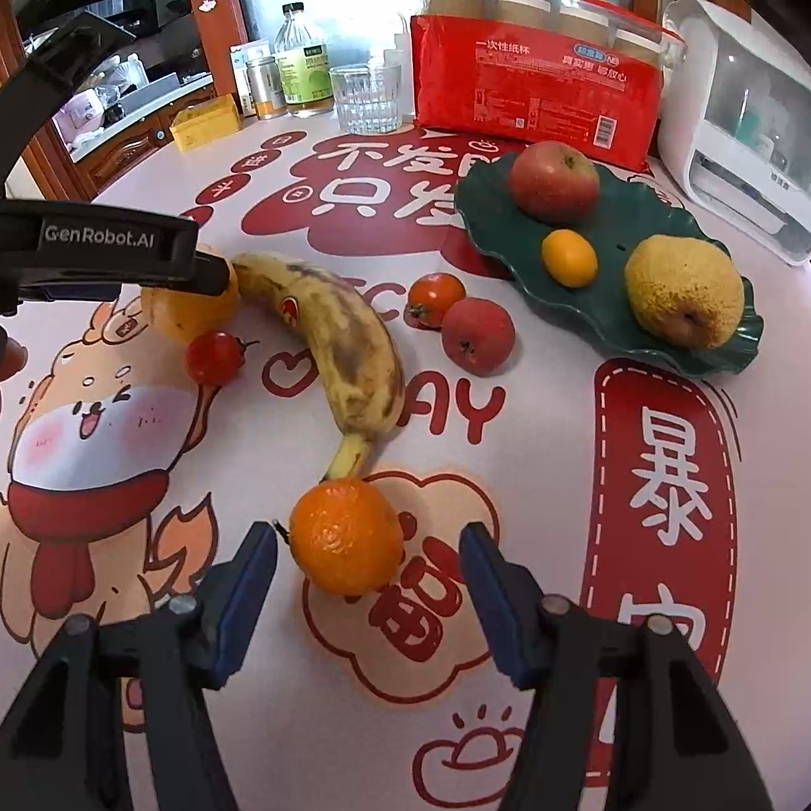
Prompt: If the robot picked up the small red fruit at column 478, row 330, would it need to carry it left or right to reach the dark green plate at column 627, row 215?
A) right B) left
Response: A

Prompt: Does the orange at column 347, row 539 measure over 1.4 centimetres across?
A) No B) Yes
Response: B

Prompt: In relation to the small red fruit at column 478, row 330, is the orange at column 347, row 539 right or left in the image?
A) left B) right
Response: A

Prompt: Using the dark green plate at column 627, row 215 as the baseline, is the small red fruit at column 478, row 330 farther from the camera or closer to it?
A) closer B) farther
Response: A

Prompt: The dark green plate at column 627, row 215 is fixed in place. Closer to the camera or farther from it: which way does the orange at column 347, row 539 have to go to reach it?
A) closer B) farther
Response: B

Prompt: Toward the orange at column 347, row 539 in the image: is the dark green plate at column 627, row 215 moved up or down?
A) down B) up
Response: A

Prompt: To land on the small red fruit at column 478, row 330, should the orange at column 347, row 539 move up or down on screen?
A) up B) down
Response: A

